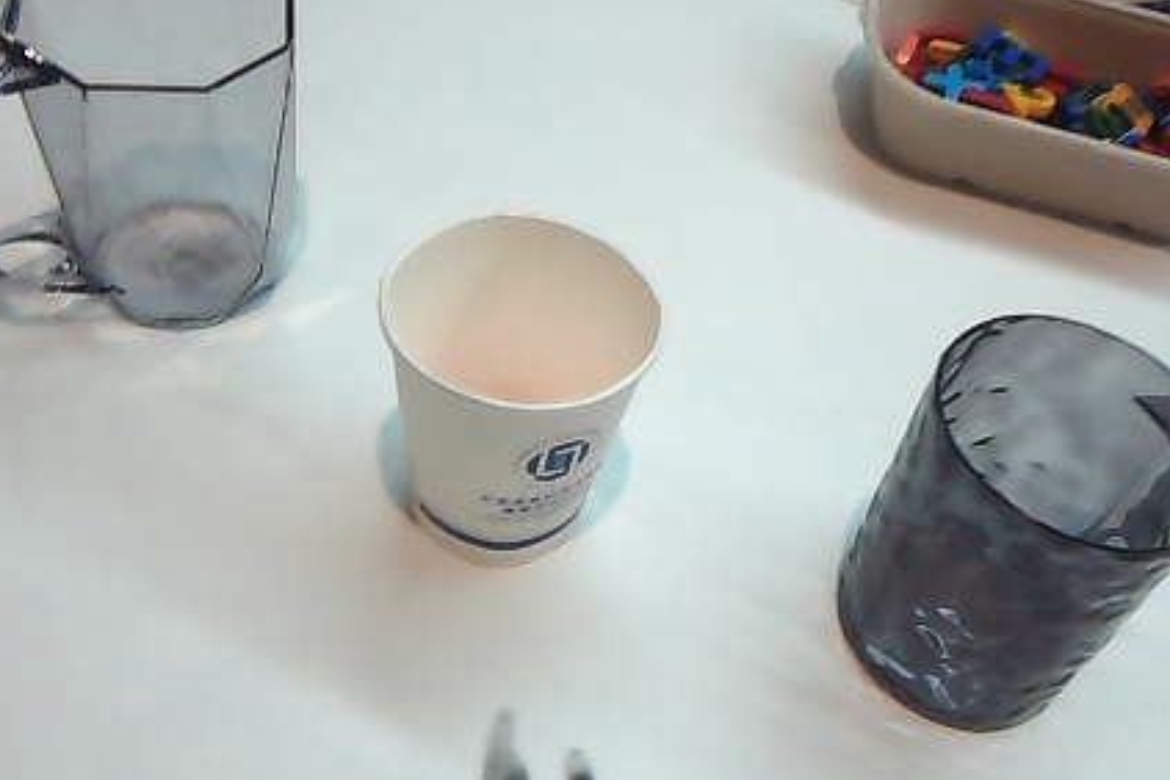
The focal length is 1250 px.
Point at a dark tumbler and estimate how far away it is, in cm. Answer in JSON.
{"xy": [1019, 521], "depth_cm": 29.8}
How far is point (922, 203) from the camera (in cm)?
52.5
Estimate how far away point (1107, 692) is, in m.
0.38
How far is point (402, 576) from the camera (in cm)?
36.4
